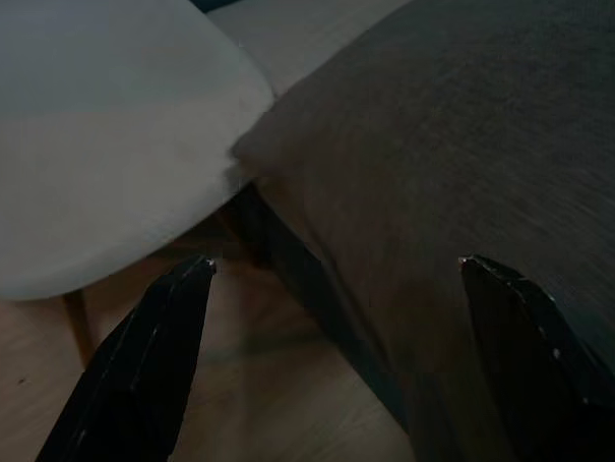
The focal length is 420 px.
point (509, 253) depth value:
123 mm
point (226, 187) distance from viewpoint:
463 mm
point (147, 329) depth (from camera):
78 mm
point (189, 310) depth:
93 mm
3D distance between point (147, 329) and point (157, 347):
4 mm
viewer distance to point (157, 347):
77 mm
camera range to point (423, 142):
162 mm
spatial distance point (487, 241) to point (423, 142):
51 mm
